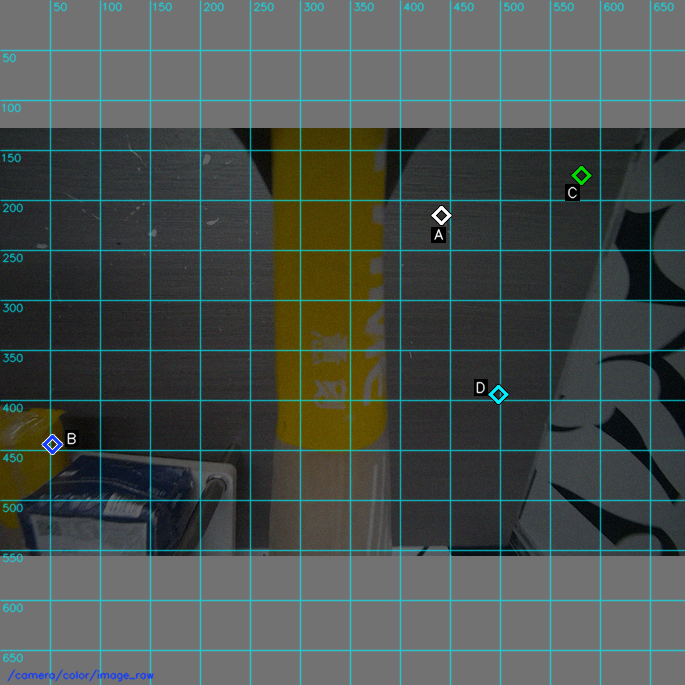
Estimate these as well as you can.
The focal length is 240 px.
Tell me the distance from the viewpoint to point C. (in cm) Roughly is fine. 29
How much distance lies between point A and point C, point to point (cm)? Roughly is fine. 17
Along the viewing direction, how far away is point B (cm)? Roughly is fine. 28
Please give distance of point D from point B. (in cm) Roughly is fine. 61
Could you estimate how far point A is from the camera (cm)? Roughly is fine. 30
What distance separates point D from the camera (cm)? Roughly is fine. 38
